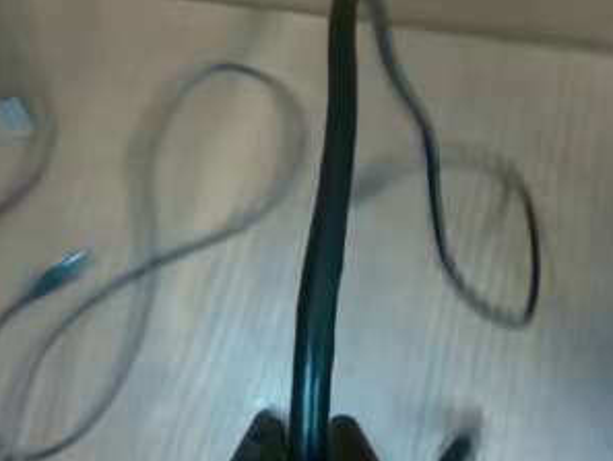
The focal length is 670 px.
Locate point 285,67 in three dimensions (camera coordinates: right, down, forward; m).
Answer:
(-0.014, -0.113, 0.458)

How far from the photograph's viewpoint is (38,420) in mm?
454

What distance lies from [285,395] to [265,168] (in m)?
0.148

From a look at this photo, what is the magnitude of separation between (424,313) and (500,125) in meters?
0.131

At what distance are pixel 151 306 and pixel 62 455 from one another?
0.368ft

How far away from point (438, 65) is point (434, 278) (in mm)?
141

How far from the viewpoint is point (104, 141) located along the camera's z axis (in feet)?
1.552

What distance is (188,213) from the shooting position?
0.455 m

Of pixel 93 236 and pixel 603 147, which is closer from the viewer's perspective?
pixel 603 147

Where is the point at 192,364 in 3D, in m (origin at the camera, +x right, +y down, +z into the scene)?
(-0.074, 0.087, 0.441)

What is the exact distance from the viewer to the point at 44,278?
46.6 centimetres

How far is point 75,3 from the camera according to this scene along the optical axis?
1.614 feet

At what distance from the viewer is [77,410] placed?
45.0 cm

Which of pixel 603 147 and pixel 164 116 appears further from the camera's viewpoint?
pixel 164 116

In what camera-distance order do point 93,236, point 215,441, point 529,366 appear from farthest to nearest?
point 93,236
point 215,441
point 529,366

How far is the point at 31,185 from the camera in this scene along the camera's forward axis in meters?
0.478

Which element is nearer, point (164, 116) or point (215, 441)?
point (215, 441)

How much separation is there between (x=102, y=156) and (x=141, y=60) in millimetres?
74

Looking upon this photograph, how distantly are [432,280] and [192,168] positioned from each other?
177mm

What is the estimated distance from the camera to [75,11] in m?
0.491

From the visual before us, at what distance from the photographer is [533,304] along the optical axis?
41.0 centimetres

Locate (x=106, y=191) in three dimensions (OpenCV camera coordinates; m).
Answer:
(-0.139, -0.028, 0.468)

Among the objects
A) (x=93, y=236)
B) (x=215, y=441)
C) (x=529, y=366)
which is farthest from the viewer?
(x=93, y=236)
